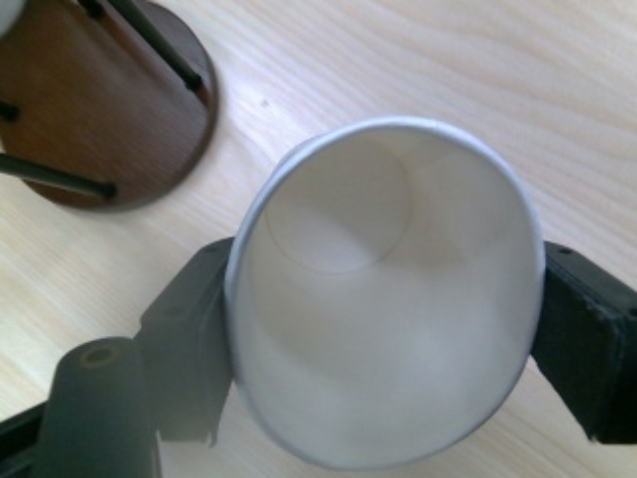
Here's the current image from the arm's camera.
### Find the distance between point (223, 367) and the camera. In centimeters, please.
roughly 7.9 centimeters

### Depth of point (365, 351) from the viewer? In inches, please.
roughly 4.6 inches

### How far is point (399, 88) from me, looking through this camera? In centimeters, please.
roughly 20.4 centimeters

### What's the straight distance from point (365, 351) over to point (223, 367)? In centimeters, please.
roughly 4.9 centimeters

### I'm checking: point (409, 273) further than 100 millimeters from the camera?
yes

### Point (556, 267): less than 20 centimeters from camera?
yes

